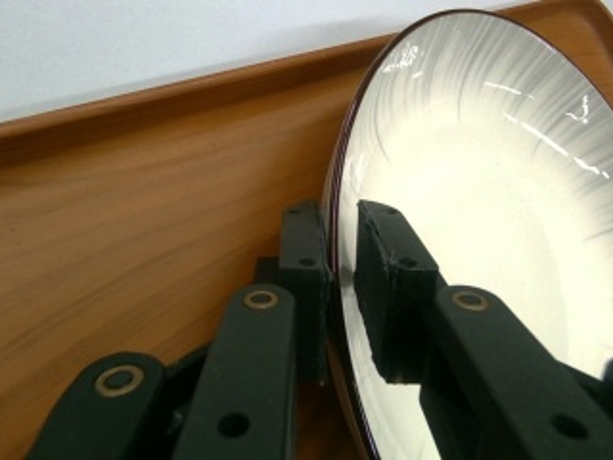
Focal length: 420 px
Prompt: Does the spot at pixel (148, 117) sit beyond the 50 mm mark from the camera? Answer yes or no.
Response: yes

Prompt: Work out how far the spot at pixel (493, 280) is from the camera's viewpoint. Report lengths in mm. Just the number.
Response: 144

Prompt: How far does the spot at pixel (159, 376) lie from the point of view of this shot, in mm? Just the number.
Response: 58

